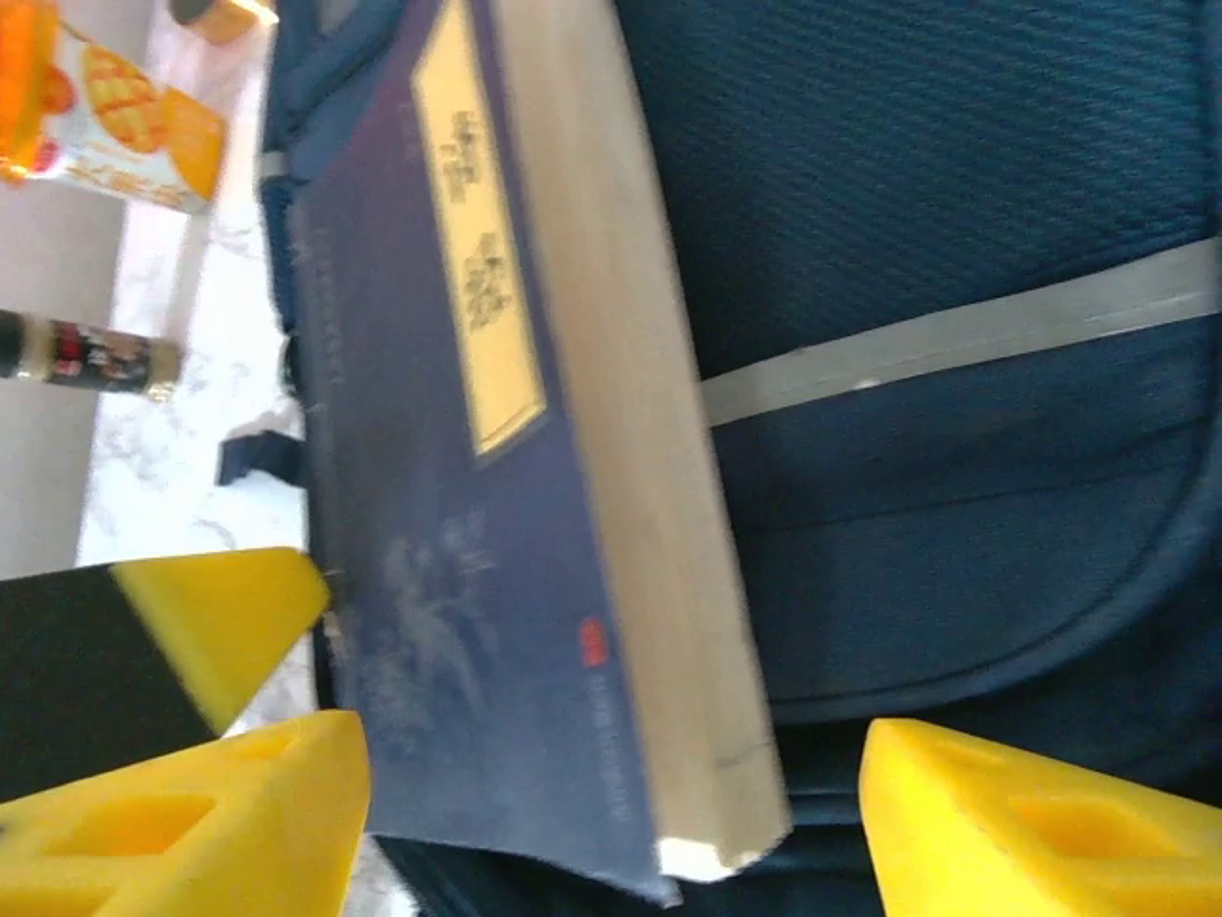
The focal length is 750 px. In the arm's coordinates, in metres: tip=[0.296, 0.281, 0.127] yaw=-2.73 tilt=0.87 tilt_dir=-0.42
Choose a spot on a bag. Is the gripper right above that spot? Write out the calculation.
Bag: pixel (944, 209)
Where the gripper would land: (752, 720)
Error right in the image ~ 0.031 m
Error up in the image ~ 0.083 m
Image right, in the arm's axes = (cos(yaw), sin(yaw)) = (cos(-2.73), sin(-2.73)) = (-0.916, -0.400)
Image up, in the arm's axes = (-sin(yaw), cos(yaw)) = (0.400, -0.916)
Move = error right * image right + error up * image up = 0.031 * (-0.916, -0.400) + 0.083 * (0.400, -0.916) = (0.005, -0.088) m
New position = tip + move = (0.296, 0.281) + (0.005, -0.088) = (0.301, 0.193) m
Distance to move = sqrt(0.005**2 + (-0.088)**2) = 0.088 m
Lined up (within 0.02 m)? 0.088 >= 0.02, so no
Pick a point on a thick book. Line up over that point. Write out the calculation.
Thick book: pixel (524, 549)
Where the gripper would land: (752, 720)
Error right in the image ~ -0.044 m
Error up in the image ~ 0.028 m
Image right, in the arm's axes = (cos(yaw), sin(yaw)) = (cos(-2.73), sin(-2.73)) = (-0.916, -0.400)
Image up, in the arm's axes = (-sin(yaw), cos(yaw)) = (0.400, -0.916)
Move = error right * image right + error up * image up = -0.044 * (-0.916, -0.400) + 0.028 * (0.400, -0.916) = (0.052, -0.008) m
New position = tip + move = (0.296, 0.281) + (0.052, -0.008) = (0.348, 0.273) m
Distance to move = sqrt(0.052**2 + (-0.008)**2) = 0.053 m
Lined up before the move (within 0.02 m)? 0.053 >= 0.02, so no
